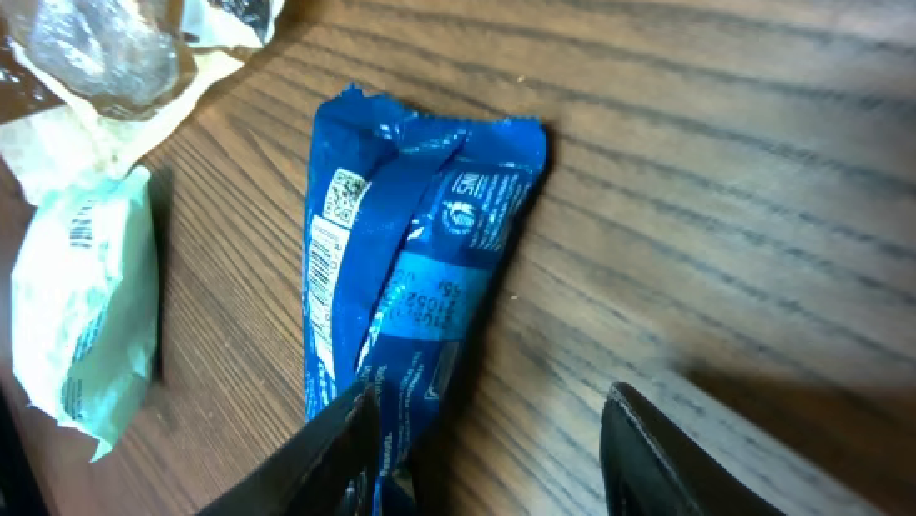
Prompt: How much lateral travel brings the tool tip in line with the pale green packet near x=85, y=268, in meters?
Response: 0.173 m to the left.

Prompt: How far ahead of your fingertips is the pale green packet near x=85, y=268, counting only the way the gripper faces, in meters?
Response: 0.127 m.

